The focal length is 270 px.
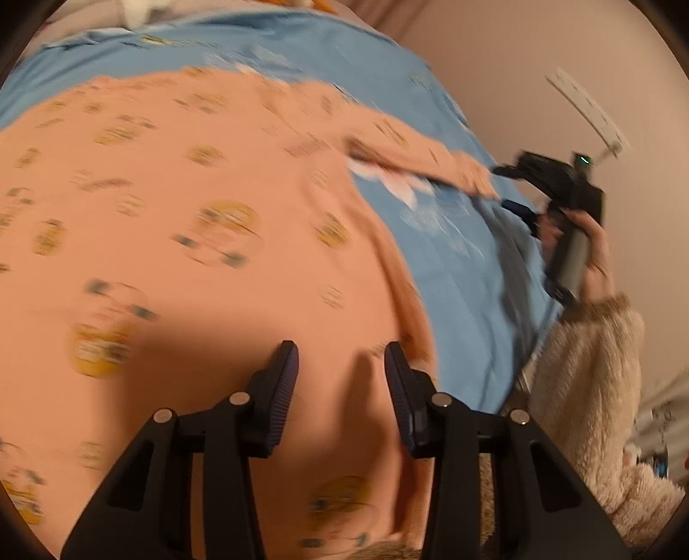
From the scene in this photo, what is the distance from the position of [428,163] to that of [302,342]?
281mm

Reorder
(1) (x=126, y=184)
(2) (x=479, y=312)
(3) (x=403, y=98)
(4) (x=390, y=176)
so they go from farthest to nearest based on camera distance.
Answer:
(3) (x=403, y=98) → (4) (x=390, y=176) → (2) (x=479, y=312) → (1) (x=126, y=184)

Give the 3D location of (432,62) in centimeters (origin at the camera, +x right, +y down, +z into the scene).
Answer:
(46.1, -114.7, 99.6)

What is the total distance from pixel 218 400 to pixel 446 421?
0.293ft

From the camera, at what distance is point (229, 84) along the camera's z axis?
0.20 meters

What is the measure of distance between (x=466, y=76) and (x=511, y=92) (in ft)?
0.84

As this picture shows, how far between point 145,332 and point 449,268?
228 mm

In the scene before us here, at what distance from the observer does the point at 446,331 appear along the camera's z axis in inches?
7.30

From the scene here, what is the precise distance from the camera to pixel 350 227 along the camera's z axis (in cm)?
18.6

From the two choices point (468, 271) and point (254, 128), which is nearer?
point (254, 128)

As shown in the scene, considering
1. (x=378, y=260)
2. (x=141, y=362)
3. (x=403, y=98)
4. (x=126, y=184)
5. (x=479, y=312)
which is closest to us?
(x=141, y=362)

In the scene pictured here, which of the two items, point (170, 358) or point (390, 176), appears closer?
point (170, 358)

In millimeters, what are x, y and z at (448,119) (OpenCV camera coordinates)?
(238, -369, 499)

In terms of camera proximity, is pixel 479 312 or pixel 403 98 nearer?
pixel 479 312

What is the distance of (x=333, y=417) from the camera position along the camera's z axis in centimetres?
11.8

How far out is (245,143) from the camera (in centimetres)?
17.6

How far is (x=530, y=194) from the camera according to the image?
2.610 feet

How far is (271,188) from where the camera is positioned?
6.59 inches

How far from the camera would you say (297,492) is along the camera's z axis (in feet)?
0.30

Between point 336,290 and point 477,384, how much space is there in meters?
0.13

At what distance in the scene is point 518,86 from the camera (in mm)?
716

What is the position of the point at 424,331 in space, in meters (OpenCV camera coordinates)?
(0.052, 0.033, 0.165)

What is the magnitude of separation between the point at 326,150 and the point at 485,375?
0.760 feet
